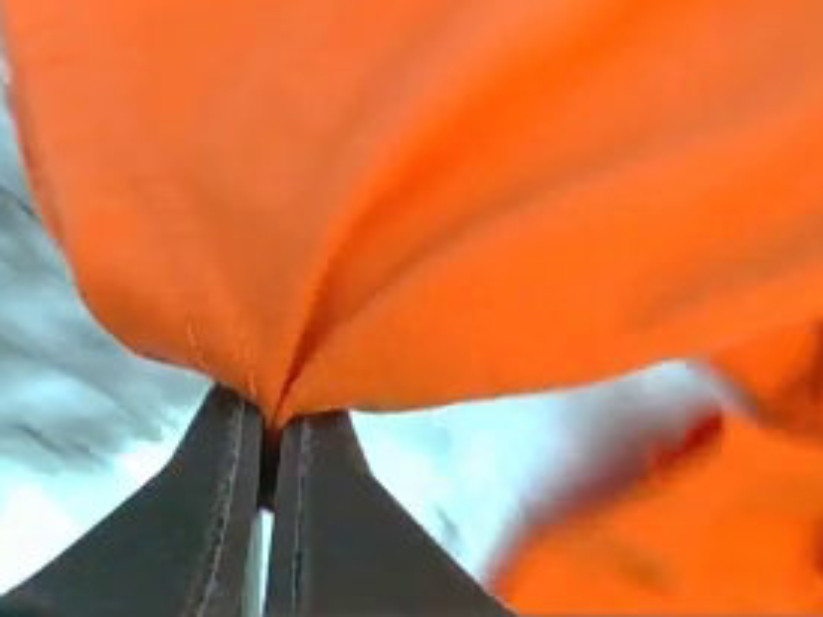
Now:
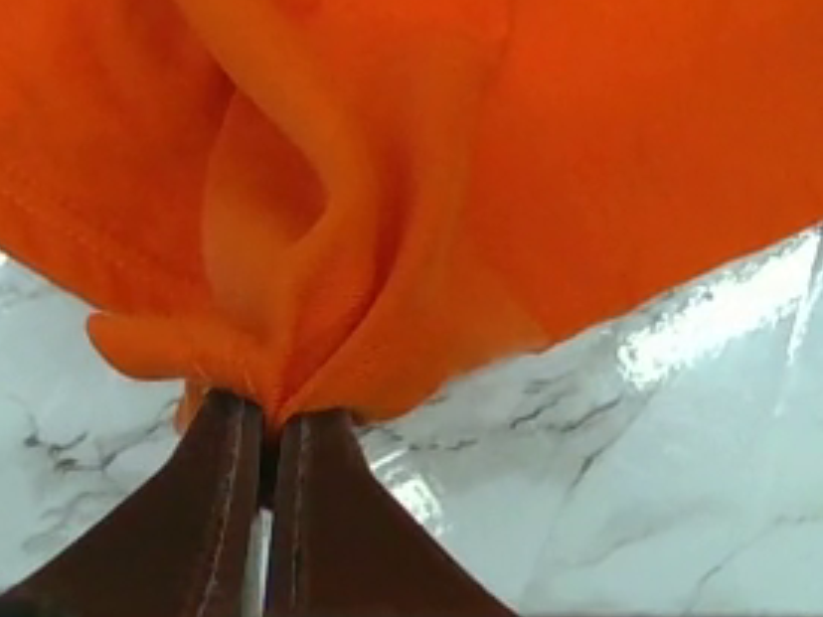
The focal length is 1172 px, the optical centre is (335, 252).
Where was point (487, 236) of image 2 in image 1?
hidden
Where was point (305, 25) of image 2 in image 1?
hidden
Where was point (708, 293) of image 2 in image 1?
out of view
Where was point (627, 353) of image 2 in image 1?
out of view
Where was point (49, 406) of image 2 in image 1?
out of view
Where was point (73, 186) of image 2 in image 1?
hidden
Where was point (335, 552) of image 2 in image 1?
on the gripper
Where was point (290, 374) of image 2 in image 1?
on the gripper
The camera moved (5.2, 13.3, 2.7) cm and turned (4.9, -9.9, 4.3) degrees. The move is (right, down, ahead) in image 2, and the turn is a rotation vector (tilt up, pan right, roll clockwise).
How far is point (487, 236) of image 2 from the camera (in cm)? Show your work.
Match in image 1: hidden, so can't triangulate
Depth by eye ≈ 29.6 cm
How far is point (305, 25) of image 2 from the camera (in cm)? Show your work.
Match in image 1: hidden, so can't triangulate
Depth by eye ≈ 28.8 cm
